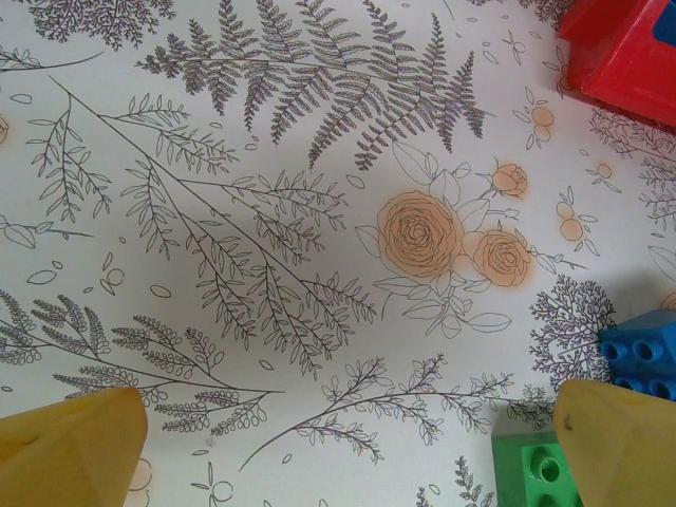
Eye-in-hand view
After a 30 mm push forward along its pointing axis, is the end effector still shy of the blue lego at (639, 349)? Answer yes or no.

yes

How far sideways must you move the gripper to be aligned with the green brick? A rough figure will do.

67 mm to the right

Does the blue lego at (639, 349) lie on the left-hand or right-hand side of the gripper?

right

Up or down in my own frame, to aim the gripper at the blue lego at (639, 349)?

down

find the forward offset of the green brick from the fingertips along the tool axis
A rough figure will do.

27 mm

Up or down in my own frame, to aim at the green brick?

down

